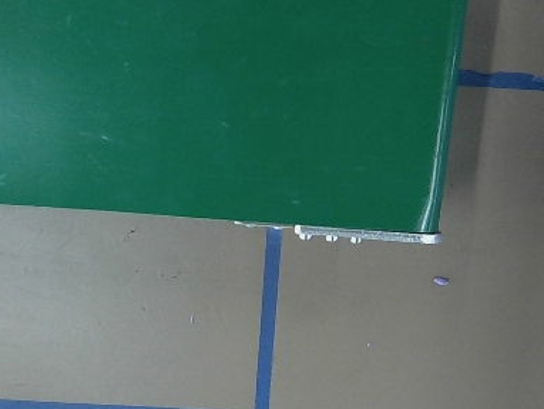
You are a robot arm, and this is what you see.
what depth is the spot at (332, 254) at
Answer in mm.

Approximately 432 mm.

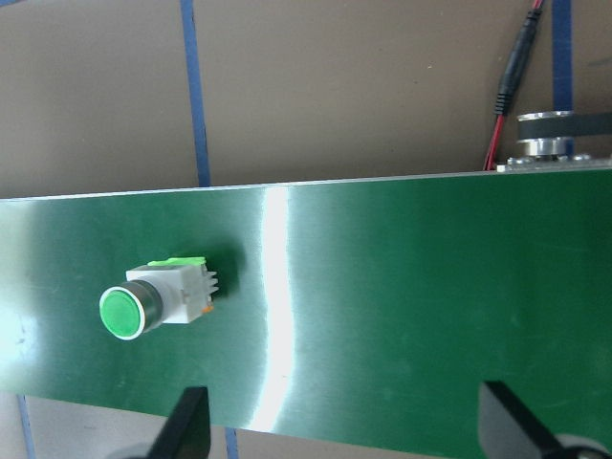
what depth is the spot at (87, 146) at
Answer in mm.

Approximately 365 mm.

